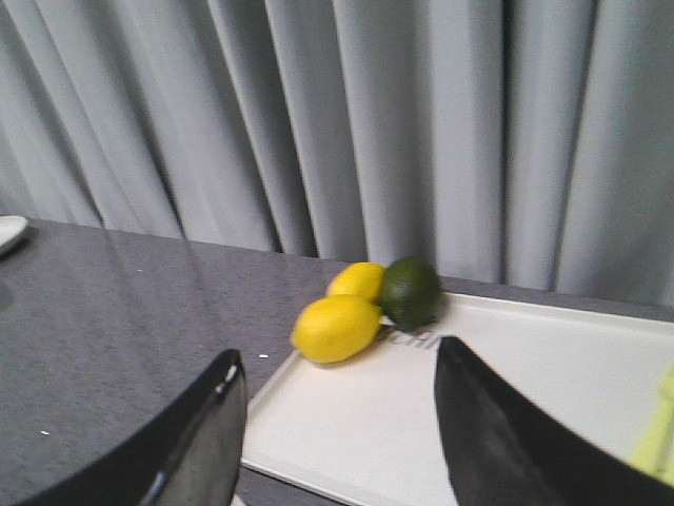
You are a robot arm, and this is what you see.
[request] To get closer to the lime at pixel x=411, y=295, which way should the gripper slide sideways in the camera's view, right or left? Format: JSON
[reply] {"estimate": "right"}
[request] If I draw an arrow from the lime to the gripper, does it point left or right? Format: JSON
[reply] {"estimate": "left"}
